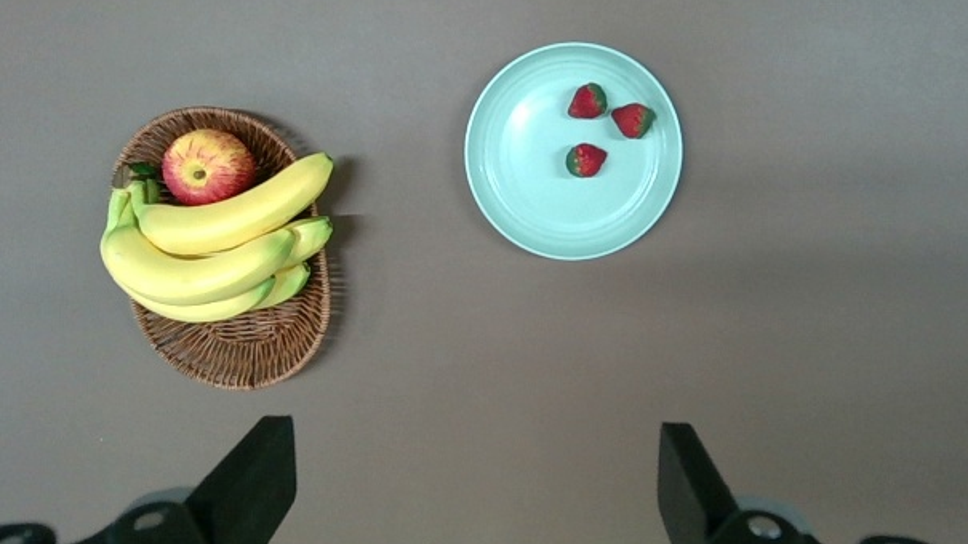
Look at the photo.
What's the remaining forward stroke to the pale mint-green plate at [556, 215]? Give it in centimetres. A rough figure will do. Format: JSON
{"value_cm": 44}
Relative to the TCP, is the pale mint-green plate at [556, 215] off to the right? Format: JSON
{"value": true}
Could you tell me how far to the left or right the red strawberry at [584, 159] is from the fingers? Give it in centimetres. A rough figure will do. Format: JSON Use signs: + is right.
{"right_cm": 7}
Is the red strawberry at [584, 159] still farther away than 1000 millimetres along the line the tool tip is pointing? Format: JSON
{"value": false}
